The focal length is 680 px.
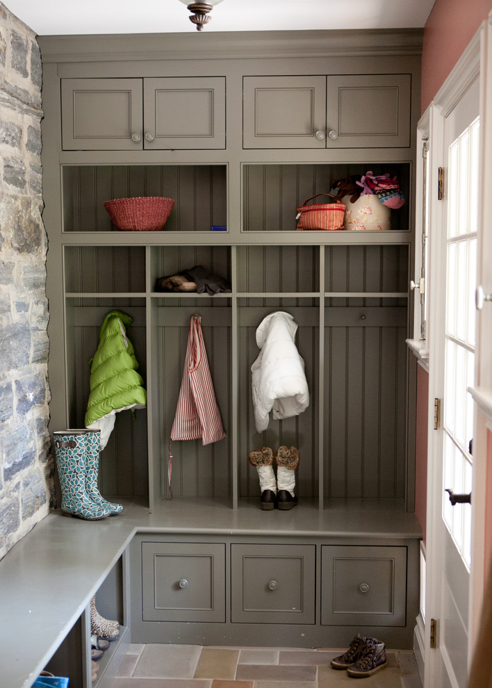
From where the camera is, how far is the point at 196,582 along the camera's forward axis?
3100mm

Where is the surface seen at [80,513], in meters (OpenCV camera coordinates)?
(-0.76, 0.78, 3.15)

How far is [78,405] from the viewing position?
11.6 feet

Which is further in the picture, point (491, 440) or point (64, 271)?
point (64, 271)

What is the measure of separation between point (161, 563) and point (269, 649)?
615 mm

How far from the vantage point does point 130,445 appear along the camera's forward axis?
360cm

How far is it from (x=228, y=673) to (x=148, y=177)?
2352 mm

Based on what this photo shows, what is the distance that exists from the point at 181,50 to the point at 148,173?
0.63 metres

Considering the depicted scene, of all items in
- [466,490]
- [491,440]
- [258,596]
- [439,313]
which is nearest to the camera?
[491,440]

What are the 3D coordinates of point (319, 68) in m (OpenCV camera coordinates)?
(0.34, -1.26, 3.12)

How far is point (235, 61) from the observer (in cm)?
313

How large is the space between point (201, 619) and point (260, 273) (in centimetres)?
169

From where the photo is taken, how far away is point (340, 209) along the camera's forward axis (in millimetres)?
3166

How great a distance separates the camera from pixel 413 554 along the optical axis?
3.02 metres

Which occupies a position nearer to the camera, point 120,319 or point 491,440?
point 491,440

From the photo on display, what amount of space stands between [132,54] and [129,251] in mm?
938

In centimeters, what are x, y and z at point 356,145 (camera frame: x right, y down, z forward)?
(51, -91, 314)

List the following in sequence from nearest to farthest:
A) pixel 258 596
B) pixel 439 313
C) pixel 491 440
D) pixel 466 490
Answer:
1. pixel 491 440
2. pixel 466 490
3. pixel 439 313
4. pixel 258 596

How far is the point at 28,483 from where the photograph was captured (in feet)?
9.87

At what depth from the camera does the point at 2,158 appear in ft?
9.14

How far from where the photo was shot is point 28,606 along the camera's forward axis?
7.77 ft

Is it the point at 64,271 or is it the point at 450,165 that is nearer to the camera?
the point at 450,165

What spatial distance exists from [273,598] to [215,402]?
0.99 metres
